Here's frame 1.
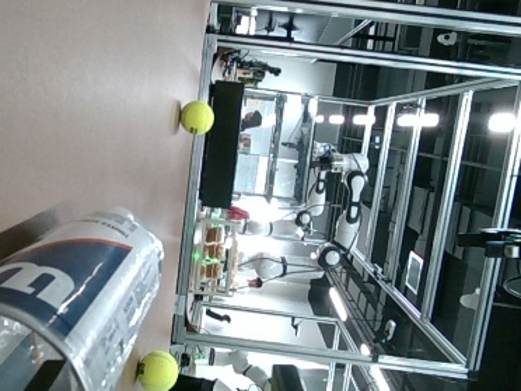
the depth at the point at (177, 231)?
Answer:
1298mm
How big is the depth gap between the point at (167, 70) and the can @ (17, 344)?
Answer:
558mm
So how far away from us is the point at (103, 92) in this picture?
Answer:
431mm
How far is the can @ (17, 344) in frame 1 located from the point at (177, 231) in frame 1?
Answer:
1058mm
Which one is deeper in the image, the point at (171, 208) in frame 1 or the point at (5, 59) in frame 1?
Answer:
the point at (171, 208) in frame 1
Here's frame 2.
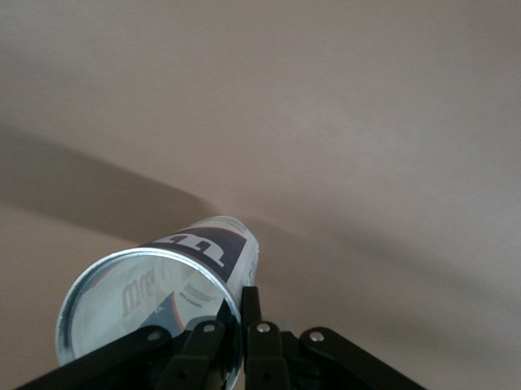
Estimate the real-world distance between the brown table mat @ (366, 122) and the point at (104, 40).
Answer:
298mm
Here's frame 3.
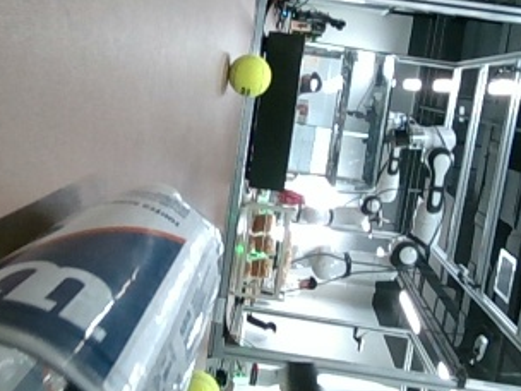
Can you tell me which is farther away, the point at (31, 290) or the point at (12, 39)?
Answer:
the point at (12, 39)
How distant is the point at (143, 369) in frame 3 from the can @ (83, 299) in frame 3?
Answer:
23mm
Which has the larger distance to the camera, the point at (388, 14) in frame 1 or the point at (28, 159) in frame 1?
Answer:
the point at (388, 14) in frame 1
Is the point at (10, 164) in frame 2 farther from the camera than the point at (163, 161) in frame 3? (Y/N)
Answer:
N
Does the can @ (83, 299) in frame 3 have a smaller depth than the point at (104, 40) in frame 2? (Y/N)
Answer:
Y
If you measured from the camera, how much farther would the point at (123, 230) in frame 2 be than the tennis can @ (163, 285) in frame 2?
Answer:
166mm
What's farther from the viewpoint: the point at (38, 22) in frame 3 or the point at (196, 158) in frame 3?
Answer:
the point at (196, 158) in frame 3
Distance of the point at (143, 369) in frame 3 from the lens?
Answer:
166mm
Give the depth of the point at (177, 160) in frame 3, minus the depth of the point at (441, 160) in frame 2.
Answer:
201mm
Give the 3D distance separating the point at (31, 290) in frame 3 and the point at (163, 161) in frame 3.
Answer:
385mm
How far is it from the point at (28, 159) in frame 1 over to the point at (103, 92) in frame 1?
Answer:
160mm
